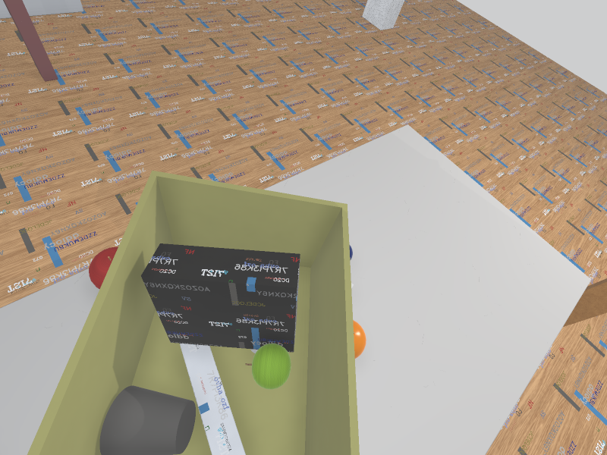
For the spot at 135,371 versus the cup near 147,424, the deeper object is the spot at 135,371.
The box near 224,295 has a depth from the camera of 412 mm.
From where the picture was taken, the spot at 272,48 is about 2370 mm away.
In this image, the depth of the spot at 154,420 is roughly 398 mm.
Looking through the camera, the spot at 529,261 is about 826 mm away.
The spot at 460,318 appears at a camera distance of 686 mm.
